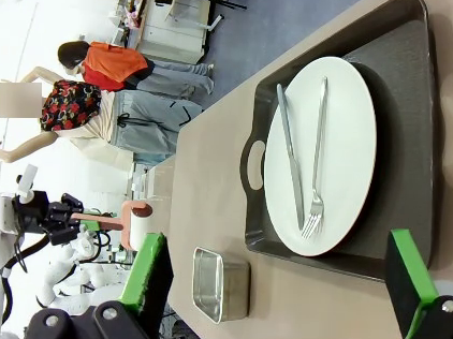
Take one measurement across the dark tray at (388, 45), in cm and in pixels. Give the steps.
Real size ≈ 29.6 cm
Opposite edges: (339, 32), (339, 270)
Apparent size = 270 - 32 = 238 px
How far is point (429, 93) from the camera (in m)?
0.34
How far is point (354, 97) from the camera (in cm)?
45.0
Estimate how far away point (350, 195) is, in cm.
42.8
